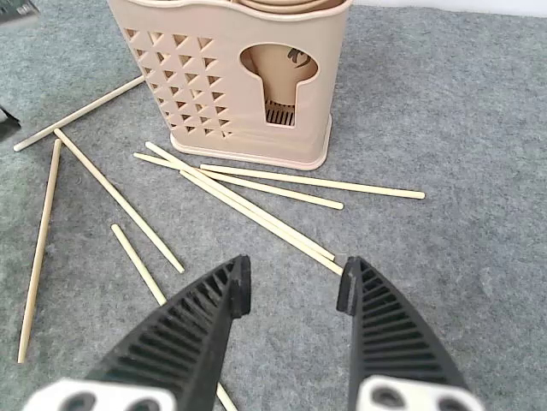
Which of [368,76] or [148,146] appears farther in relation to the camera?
[368,76]

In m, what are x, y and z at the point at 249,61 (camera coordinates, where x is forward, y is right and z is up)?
(0.246, -0.021, 0.092)

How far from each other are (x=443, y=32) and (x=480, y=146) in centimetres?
15.0

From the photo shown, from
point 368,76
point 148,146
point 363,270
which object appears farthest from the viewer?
point 368,76

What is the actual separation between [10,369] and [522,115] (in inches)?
18.81

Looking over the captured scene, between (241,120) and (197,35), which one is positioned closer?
(197,35)

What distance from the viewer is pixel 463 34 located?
41.8cm

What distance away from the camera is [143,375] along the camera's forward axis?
0.079 meters

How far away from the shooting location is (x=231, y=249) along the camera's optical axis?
1.018ft

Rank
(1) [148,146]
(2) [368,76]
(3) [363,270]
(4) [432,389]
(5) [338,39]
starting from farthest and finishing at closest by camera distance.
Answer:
(2) [368,76], (1) [148,146], (5) [338,39], (3) [363,270], (4) [432,389]

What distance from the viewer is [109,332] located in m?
0.283

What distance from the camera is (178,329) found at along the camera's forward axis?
9.5 cm

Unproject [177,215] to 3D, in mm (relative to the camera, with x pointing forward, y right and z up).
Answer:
(324, -88, -8)

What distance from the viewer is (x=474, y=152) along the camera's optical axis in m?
0.350

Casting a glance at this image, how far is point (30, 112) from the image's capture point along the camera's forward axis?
37.5 centimetres

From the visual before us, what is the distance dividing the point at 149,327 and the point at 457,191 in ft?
0.998

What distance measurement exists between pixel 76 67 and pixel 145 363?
16.06 inches

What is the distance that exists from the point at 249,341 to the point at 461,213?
0.201 metres

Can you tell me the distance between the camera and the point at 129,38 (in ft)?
0.800

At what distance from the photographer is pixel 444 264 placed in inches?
11.94

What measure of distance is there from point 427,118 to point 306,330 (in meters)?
0.229

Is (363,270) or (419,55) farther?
(419,55)

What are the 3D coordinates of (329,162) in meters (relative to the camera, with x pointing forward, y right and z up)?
(0.347, 0.043, 0.039)
